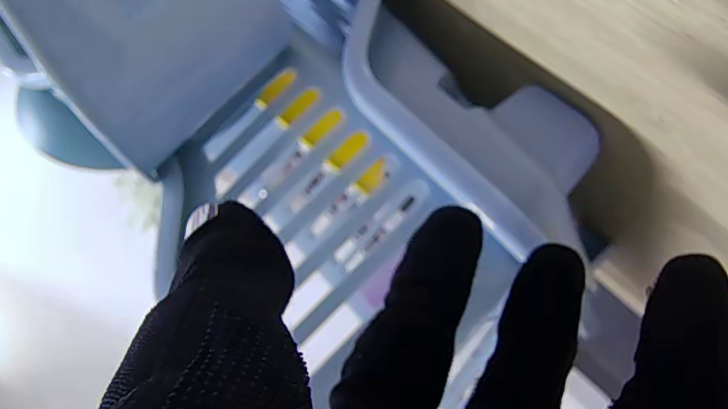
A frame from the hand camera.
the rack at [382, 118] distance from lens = 245 mm
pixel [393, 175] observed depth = 247 mm
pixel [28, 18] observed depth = 263 mm
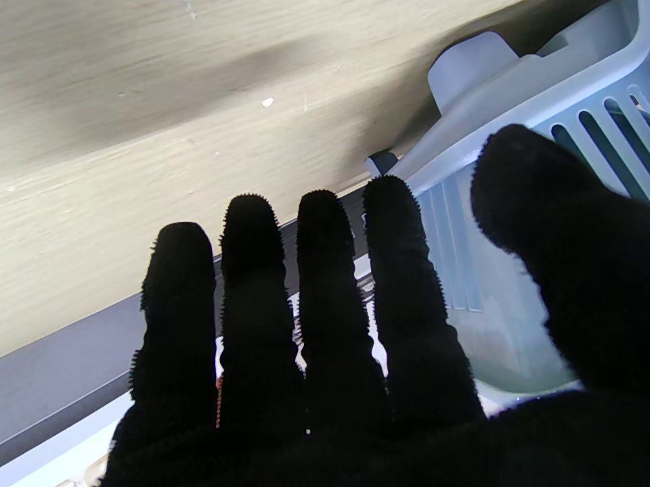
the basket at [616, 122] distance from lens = 214 mm
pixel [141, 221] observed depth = 243 mm
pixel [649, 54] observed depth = 222 mm
